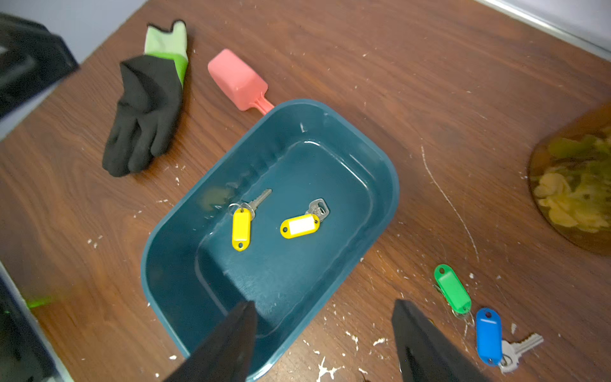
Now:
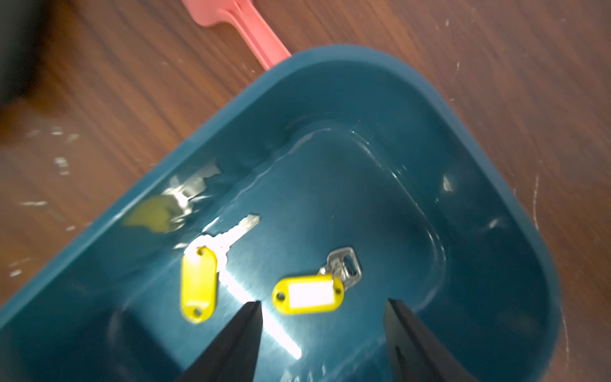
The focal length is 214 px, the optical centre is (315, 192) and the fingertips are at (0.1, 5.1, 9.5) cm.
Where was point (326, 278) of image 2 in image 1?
[309, 215]
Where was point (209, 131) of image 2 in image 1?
[237, 146]
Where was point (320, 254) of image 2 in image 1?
[305, 204]
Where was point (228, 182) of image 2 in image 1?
[255, 169]
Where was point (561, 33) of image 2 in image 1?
[415, 79]
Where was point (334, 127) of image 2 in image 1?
[305, 139]
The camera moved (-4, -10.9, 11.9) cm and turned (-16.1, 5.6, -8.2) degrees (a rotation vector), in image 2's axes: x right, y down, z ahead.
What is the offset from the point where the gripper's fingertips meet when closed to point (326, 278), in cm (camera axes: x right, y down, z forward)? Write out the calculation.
Same point in image 1: (309, 215)
Lens distortion: small
With the camera's turn undone = (309, 215) rotated by (16.1, -5.6, 8.2) degrees = (289, 152)
Parallax in y = 152 - 278 = -126 px
Pixels from centre = 152 - 192 = -40 px
Depth = (focal length × move down - pixels from centre × move ahead) / parallax = (214 × (-10.9) - (-40) × 11.9) / (-126) = (-2332.6 - (-476)) / (-126) = -1856.6 / (-126) = 14.7 cm
Right of the camera ≈ 0.7 cm
Down from the camera ≈ 5.5 cm
From the fingertips = (right, down, depth) - fingertips = (0.7, 5.5, 14.7) - (0.1, 5.1, 9.5) = (0.6, 0.4, 5.2) cm
Would closing now pinch that exact spot? no
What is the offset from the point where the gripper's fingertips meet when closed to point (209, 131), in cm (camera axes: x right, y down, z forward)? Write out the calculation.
Same point in image 1: (237, 146)
Lens distortion: small, but non-square pixels can throw off triangulation
Depth by eye ≈ 8.4 cm
Right of the camera ≈ -4.2 cm
Down from the camera ≈ -2.2 cm
From the fingertips = (right, down, depth) - fingertips = (-4.2, -2.2, 8.4) - (0.1, 5.1, 9.5) = (-4.3, -7.3, -1.1) cm
Would closing now pinch that exact spot? no
